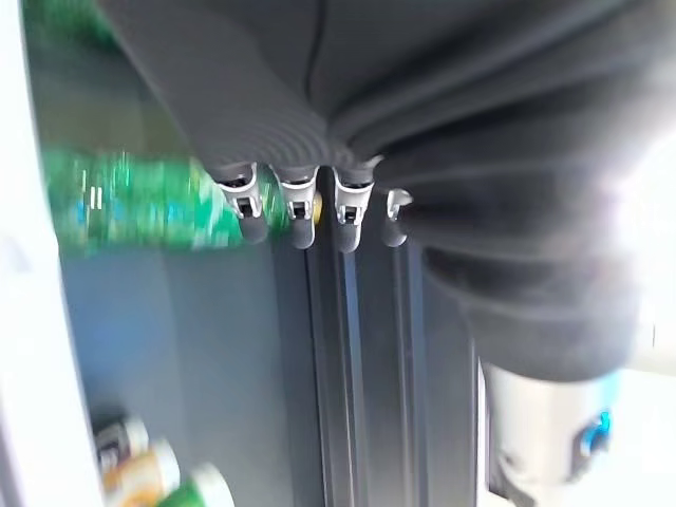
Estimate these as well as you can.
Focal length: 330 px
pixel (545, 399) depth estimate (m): 0.10
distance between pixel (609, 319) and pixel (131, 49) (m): 0.10
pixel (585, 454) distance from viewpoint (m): 0.15
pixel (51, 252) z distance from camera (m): 0.11
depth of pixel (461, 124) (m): 0.05
